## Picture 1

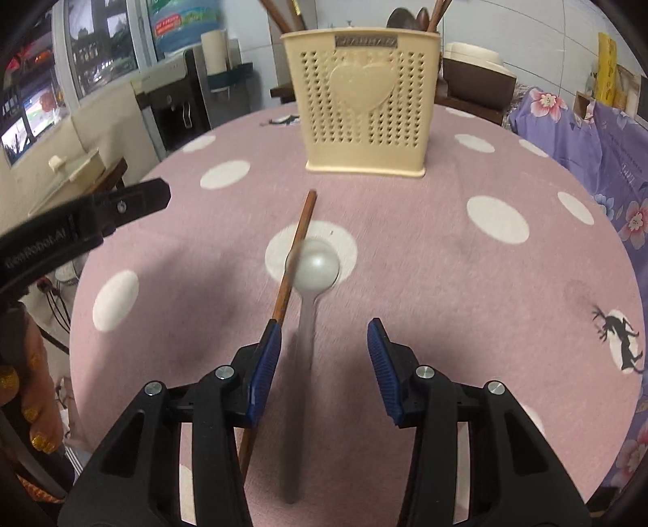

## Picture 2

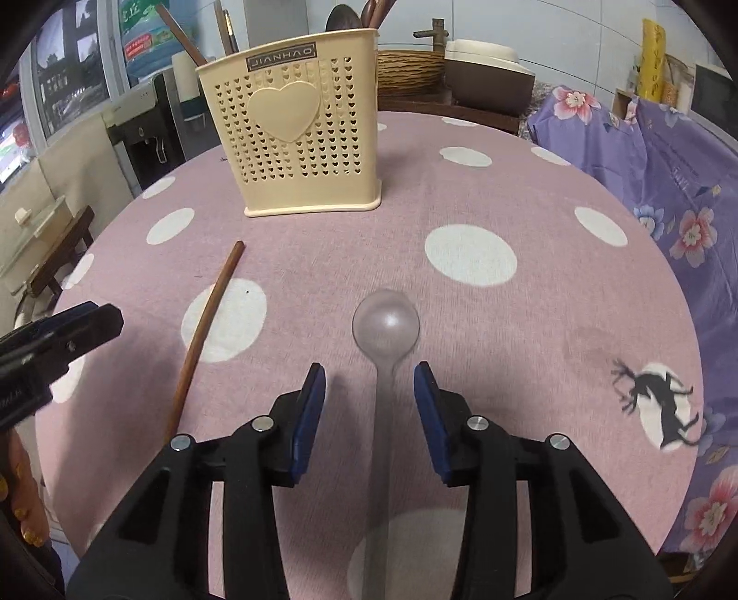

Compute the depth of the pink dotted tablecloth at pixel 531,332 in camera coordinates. approximately 15.2 cm
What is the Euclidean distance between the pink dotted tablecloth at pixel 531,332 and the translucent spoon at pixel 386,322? approximately 8.9 cm
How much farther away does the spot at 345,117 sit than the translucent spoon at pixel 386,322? approximately 2.9 cm
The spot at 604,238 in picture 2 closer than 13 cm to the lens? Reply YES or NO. NO
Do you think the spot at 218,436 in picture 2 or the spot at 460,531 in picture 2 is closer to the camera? the spot at 460,531 in picture 2
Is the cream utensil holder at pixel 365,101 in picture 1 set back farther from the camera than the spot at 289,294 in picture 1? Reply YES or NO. YES
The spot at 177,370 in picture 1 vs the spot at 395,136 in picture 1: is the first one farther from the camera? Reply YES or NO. NO
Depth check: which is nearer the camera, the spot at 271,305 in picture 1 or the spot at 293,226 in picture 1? the spot at 271,305 in picture 1
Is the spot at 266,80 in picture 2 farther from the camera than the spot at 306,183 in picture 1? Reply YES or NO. NO
